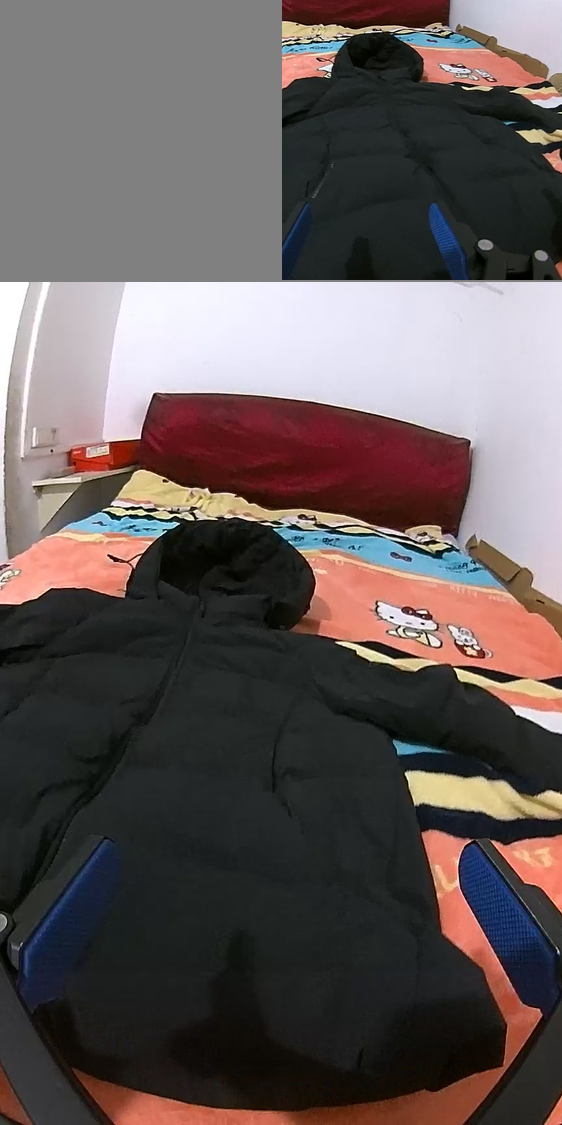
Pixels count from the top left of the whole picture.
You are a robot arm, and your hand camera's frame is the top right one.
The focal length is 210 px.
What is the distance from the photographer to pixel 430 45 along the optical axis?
1.225 m

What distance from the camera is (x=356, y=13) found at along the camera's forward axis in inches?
55.20

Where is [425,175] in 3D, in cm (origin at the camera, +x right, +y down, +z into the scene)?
(0.5, 4.3, 25.7)

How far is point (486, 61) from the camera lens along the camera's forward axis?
106.6 centimetres

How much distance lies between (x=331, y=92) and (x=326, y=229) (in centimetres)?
37.1

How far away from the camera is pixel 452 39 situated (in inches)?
54.75

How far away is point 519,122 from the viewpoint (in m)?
0.516

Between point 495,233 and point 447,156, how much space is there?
0.464 feet

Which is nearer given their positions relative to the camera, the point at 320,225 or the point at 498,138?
the point at 320,225

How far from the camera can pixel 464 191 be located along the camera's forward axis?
0.787 ft

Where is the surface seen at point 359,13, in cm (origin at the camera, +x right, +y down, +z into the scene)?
(-44.1, -103.1, 141.3)

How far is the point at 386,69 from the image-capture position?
0.696 metres

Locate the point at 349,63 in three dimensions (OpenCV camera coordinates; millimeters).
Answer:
(-195, -220, 539)

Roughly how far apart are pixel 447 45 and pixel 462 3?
60.8 cm

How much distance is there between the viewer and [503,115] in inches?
20.23

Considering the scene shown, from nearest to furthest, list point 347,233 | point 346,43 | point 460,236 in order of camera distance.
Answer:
point 460,236 < point 347,233 < point 346,43

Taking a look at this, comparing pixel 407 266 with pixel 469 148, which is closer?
pixel 407 266

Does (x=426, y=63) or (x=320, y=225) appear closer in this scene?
(x=320, y=225)

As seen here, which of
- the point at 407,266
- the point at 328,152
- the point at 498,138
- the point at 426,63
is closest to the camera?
the point at 407,266

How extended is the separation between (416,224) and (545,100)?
78.2 centimetres

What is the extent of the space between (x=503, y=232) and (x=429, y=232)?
0.261ft

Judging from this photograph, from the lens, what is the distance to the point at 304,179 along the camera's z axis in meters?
0.232

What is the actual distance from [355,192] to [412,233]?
0.257 ft
